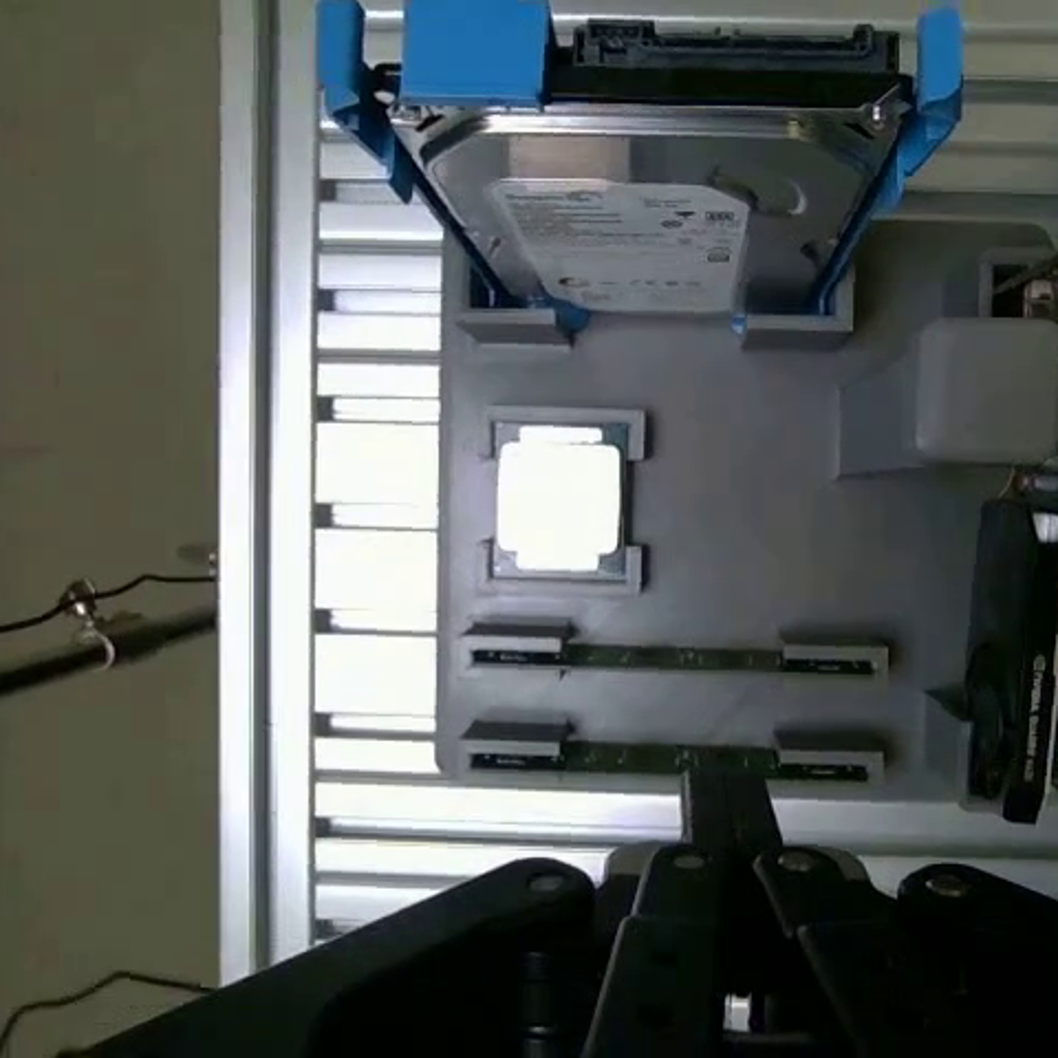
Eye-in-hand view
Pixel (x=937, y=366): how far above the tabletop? 14 centimeters.
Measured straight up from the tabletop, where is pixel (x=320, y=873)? 0 centimeters.
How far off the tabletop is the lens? 32 centimeters.
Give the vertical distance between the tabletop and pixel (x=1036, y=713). 8 centimeters.
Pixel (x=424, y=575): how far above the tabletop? 0 centimeters.
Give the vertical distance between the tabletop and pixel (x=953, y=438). 14 centimeters.
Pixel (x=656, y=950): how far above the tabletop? 24 centimeters.
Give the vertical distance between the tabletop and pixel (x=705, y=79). 15 centimeters.
